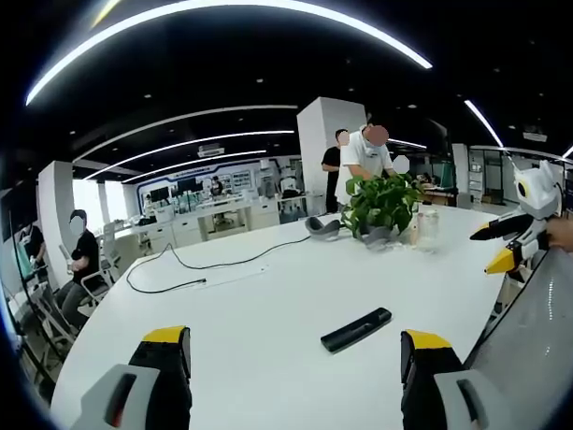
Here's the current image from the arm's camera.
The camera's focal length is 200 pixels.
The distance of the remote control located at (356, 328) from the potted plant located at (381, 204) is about 54 cm.
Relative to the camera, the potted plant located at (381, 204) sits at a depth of 71 cm.
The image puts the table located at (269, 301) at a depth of 45 cm.
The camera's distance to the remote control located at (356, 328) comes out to 30 cm.
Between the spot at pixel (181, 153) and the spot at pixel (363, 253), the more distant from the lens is the spot at pixel (181, 153).
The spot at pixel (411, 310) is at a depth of 31 cm.
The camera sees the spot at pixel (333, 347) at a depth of 27 cm.
